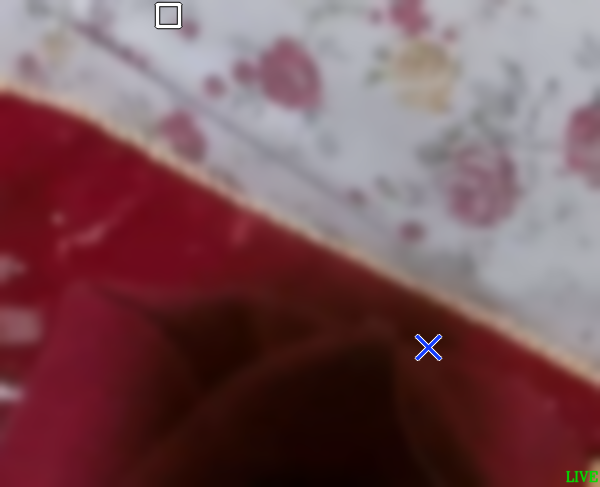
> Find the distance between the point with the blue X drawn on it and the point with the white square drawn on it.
0.151 m
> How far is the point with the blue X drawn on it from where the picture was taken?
0.196 m
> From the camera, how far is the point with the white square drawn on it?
0.192 m
